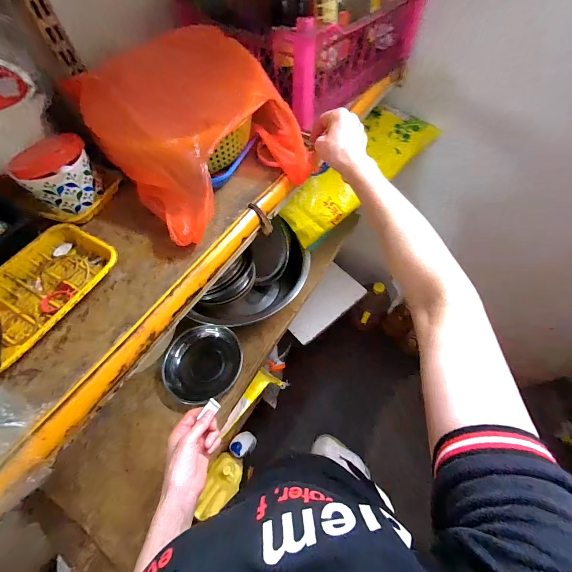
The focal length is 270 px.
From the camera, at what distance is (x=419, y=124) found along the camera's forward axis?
2.411 ft

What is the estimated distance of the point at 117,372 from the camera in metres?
0.291

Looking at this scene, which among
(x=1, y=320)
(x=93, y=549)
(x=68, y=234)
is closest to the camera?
(x=1, y=320)

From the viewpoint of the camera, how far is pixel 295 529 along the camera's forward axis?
0.210 m

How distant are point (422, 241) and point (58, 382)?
424mm

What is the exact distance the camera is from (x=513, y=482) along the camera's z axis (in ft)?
0.504

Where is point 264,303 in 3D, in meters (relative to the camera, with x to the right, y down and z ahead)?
(-0.060, 0.048, 0.750)

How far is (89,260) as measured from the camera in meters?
0.355

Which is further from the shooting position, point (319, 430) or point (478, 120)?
point (319, 430)

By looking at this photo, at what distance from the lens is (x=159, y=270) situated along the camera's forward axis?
1.149 ft

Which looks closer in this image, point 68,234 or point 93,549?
point 68,234

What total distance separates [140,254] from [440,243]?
37.2cm

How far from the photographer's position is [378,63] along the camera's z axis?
61.1 centimetres

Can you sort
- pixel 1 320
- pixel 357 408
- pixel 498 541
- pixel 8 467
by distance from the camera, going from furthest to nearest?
1. pixel 357 408
2. pixel 1 320
3. pixel 8 467
4. pixel 498 541

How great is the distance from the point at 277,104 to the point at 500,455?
436 mm

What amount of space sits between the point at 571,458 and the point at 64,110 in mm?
1861

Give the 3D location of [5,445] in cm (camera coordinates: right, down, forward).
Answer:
(-25.3, 14.4, 24.5)

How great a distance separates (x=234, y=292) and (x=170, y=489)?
1.300 ft

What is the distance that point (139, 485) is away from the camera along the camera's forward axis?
56.8cm

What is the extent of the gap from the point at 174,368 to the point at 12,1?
624 mm

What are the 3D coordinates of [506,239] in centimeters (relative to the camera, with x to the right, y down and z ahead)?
(83.1, -17.7, 102.5)

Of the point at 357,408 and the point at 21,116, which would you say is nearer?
the point at 21,116

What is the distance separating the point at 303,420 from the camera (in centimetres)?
125.9
